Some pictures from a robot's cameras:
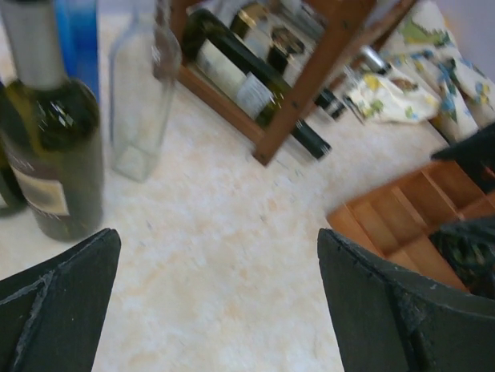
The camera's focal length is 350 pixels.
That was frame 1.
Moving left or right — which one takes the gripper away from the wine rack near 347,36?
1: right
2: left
2
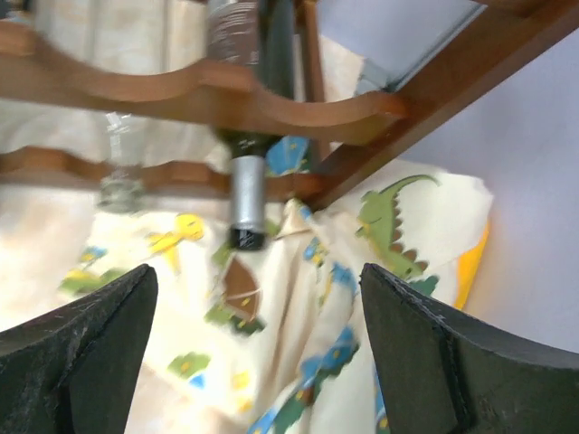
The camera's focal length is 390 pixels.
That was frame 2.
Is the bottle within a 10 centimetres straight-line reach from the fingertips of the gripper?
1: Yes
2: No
2
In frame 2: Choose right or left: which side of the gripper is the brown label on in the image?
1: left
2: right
1
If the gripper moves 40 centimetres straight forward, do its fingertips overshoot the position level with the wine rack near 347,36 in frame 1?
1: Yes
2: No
1
